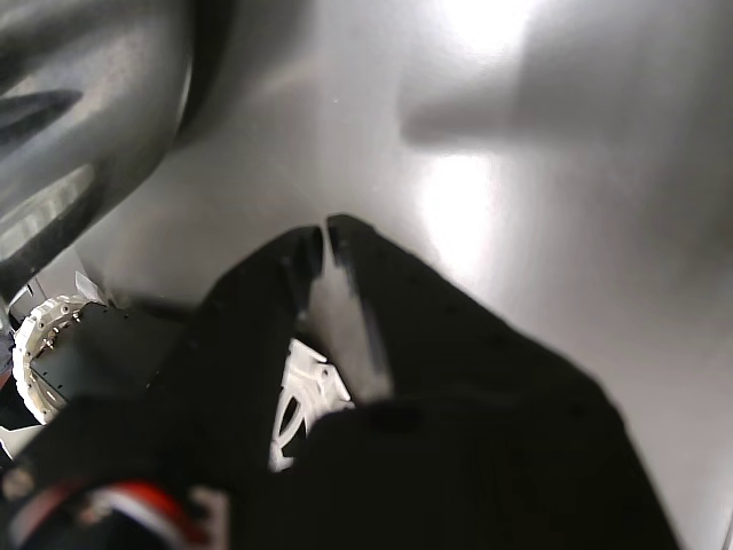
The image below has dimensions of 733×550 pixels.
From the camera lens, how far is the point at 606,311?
12.9 cm

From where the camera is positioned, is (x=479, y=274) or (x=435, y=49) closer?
(x=435, y=49)

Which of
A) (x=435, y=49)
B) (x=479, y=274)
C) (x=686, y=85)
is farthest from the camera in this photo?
(x=479, y=274)

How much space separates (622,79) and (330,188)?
0.10 m

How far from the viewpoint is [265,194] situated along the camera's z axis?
0.18 m

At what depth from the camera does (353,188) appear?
0.15 m

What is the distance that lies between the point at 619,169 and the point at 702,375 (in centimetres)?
7.4

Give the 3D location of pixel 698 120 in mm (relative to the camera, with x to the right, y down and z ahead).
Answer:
(76, -35, 81)

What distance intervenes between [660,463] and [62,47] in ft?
0.77

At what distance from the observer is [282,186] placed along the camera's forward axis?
0.558 feet

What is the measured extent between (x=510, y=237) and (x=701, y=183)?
59 mm

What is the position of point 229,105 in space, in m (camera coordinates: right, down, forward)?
(-0.043, -0.059, 0.158)

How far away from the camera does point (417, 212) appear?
5.75 inches

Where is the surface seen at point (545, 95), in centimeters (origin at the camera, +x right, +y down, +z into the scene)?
(4.4, -4.2, 10.1)

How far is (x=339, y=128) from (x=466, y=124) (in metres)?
0.04

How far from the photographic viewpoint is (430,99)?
0.12 meters

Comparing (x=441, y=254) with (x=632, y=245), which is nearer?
(x=632, y=245)

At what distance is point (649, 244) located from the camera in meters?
0.11

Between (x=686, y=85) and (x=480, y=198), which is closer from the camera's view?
(x=686, y=85)

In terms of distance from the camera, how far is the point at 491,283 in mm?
147

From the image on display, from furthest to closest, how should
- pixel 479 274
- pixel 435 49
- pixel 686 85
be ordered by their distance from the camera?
pixel 479 274
pixel 435 49
pixel 686 85

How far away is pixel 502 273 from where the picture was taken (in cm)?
14.3

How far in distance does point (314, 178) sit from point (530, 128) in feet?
0.25
